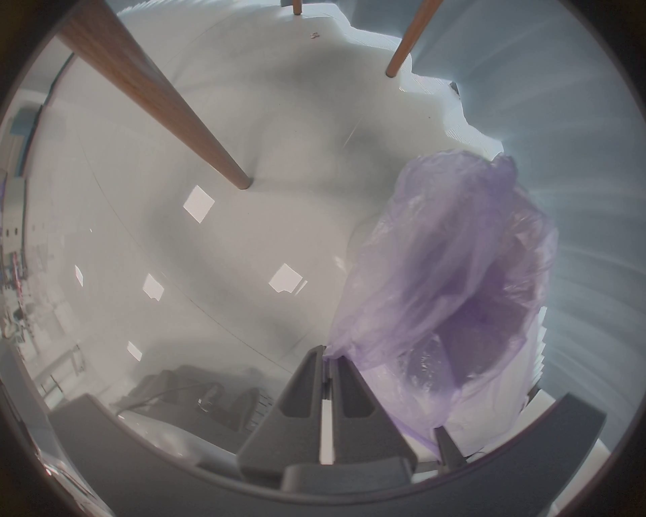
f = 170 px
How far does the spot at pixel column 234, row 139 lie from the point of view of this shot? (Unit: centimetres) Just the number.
28.8
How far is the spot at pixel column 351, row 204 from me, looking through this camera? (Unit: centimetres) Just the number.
33.1
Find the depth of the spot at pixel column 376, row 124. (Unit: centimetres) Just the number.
30.1
